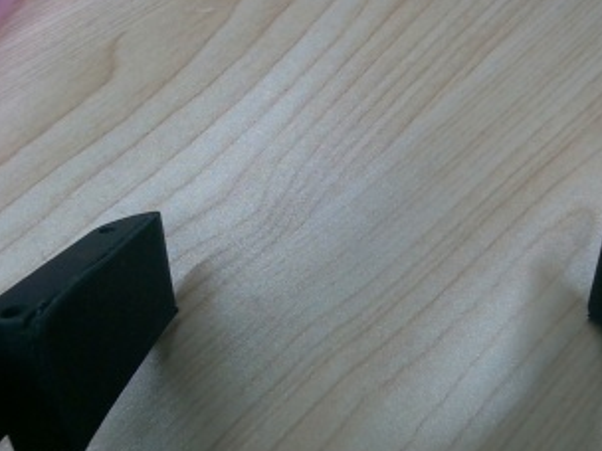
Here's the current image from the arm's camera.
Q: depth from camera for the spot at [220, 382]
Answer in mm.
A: approx. 93 millimetres
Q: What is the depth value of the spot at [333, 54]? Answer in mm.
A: approx. 127 millimetres
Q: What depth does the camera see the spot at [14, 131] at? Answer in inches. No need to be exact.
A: approx. 5 inches
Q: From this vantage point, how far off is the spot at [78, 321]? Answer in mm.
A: approx. 64 millimetres
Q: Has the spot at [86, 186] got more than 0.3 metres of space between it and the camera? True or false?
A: false
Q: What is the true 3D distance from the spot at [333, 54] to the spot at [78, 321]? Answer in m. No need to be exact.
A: approx. 0.10 metres
